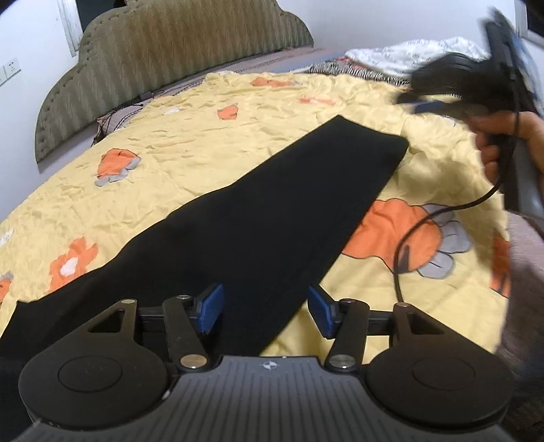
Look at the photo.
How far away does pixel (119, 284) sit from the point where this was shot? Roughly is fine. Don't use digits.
one hundred eighty-four millimetres
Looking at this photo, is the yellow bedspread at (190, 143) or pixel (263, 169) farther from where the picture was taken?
the yellow bedspread at (190, 143)
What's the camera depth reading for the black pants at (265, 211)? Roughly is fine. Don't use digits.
two hundred thirty-two millimetres
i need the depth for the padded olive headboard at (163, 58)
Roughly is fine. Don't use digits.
one thousand thirty-two millimetres
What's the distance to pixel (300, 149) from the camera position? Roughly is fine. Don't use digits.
three hundred seventeen millimetres
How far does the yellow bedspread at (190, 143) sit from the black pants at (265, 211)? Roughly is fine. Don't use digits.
two hundred fifty-eight millimetres
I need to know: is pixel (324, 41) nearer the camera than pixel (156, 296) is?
no
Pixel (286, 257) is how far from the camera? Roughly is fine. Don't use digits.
one hundred ninety-five millimetres
